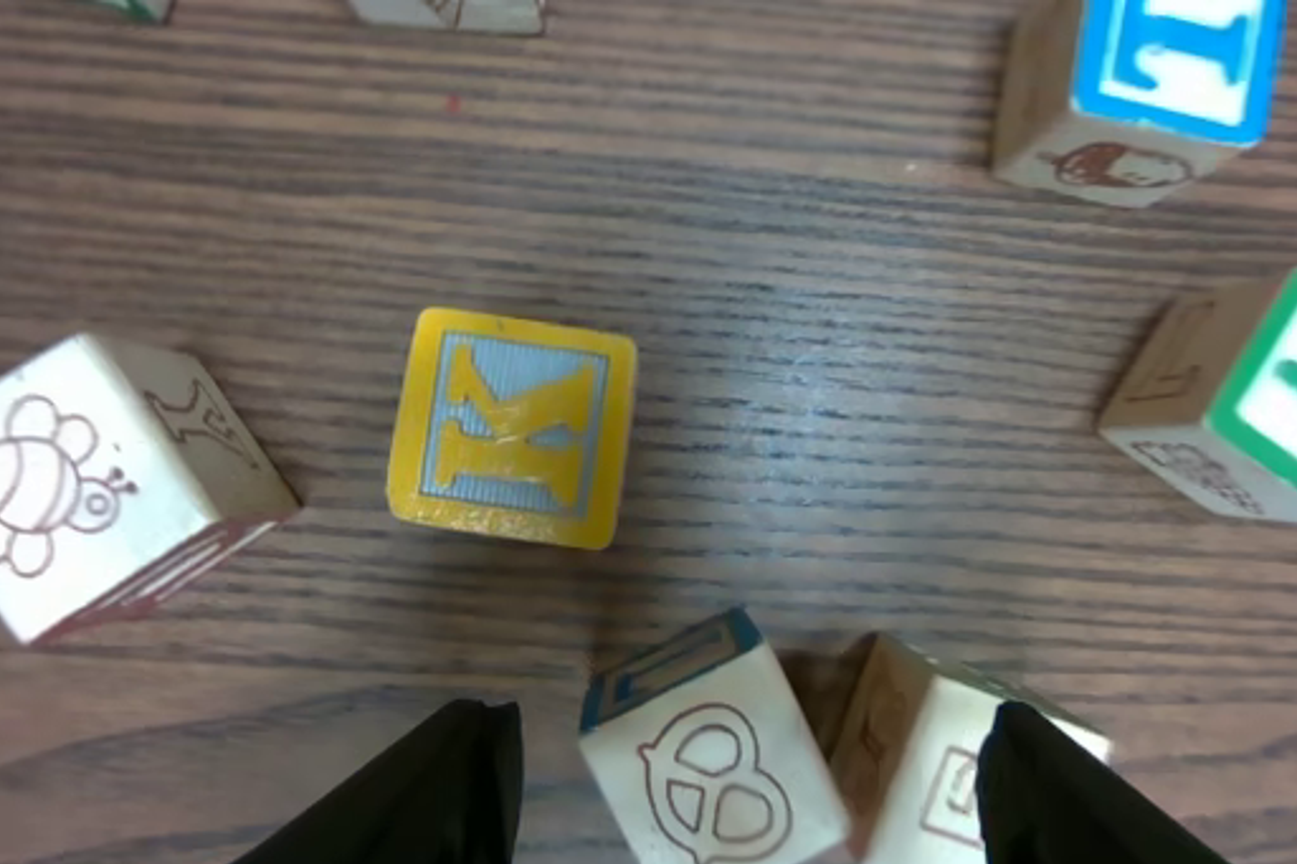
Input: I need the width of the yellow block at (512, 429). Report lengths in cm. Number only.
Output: 3.1
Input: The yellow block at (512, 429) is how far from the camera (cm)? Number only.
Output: 11.1
